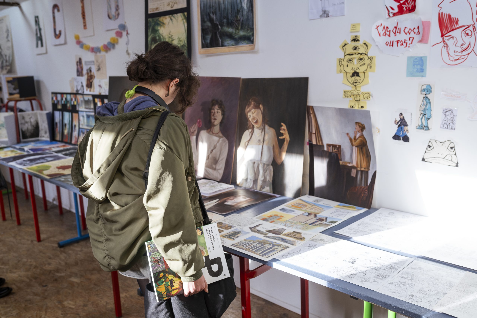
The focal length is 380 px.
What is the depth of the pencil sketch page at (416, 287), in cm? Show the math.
Endpoints: (378, 291), (464, 271)
Physical size ≈ 28.7 cm
Apparent size = √((464 - 378)² + (291 - 271)²) = 88 px
Distance = focal length · physical size / apparent size = 380 · 28.7 / 88 = 123.9 cm
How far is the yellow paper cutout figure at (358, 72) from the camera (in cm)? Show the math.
Endpoints: (356, 34), (355, 108)
Physical size ≈ 36.1 cm
Apparent size = √((356 - 355)² + (108 - 34)²) = 74 px
Distance = focal length · physical size / apparent size = 380 · 36.1 / 74 = 185.4 cm
